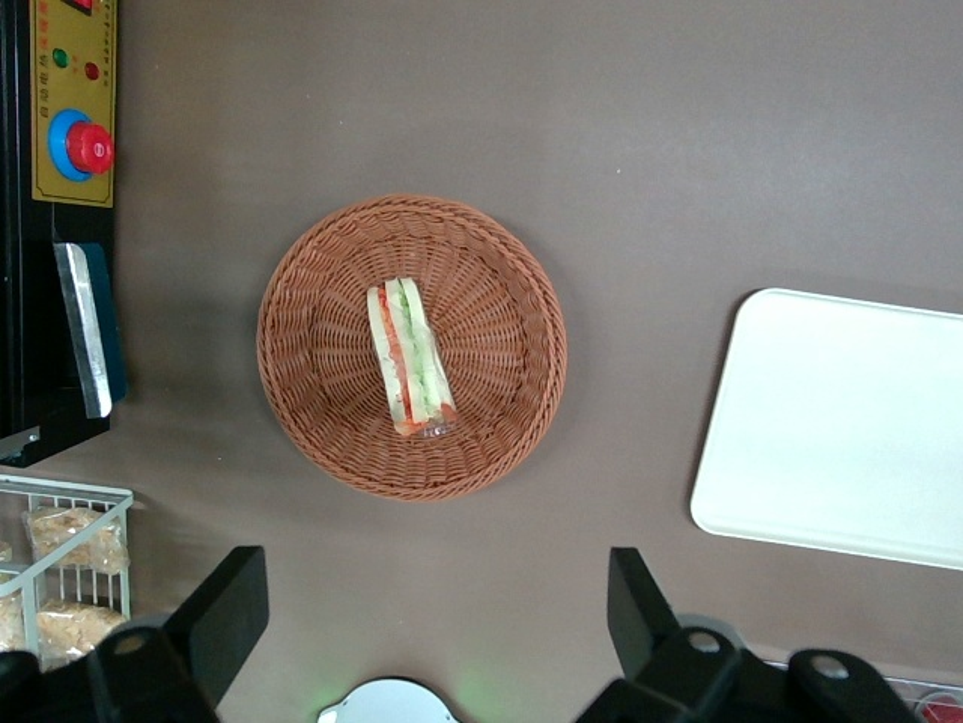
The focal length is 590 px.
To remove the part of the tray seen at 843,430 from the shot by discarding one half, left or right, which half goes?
Right.
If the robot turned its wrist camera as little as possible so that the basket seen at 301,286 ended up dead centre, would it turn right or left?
Left.
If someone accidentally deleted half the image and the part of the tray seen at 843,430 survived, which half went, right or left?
Left.
